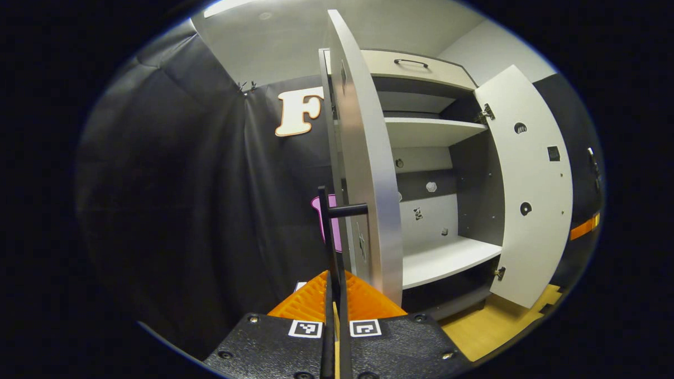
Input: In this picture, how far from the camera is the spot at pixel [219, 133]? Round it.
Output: approximately 56 centimeters
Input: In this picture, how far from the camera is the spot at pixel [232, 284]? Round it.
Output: approximately 47 centimeters
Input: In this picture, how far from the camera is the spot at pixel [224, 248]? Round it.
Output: approximately 50 centimeters
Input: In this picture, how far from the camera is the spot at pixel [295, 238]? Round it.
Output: approximately 74 centimeters
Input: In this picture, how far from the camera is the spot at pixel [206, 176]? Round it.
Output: approximately 47 centimeters
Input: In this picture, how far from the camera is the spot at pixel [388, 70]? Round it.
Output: approximately 37 centimeters
